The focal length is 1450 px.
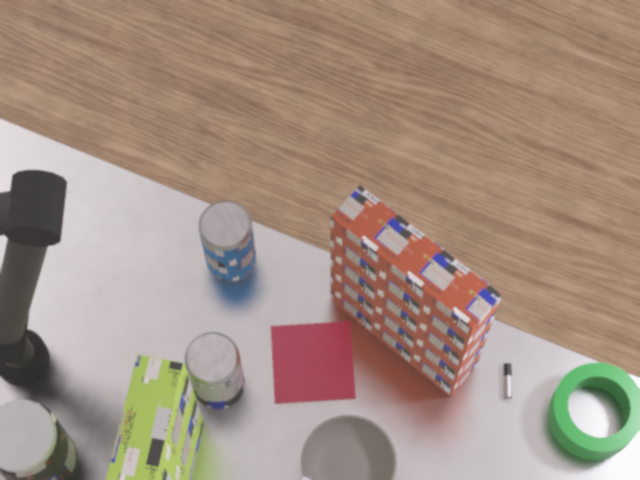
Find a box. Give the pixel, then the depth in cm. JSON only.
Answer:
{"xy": [409, 291], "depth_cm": 160.4}

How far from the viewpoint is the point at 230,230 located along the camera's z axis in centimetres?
176.9

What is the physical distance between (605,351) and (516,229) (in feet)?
0.924

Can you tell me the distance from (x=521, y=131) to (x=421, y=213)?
0.853 ft

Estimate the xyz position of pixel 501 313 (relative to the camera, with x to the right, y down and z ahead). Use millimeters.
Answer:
(333, 135, 2658)

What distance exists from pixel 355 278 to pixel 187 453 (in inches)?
11.27

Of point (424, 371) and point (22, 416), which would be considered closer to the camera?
point (22, 416)

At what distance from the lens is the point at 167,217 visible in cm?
190.7

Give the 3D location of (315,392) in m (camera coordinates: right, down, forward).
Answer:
(-0.006, 0.192, 1.819)

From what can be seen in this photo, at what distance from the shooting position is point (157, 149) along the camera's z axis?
2.780 meters

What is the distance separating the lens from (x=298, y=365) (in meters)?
1.832

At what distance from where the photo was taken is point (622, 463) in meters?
1.787

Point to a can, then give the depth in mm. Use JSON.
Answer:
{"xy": [215, 370], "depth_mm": 1706}

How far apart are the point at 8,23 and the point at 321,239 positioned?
30.49 inches

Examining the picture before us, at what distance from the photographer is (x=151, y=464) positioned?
4.981ft

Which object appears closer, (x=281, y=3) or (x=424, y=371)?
(x=424, y=371)

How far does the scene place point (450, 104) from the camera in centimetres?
281.0

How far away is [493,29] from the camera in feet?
9.412

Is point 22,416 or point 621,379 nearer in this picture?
point 22,416
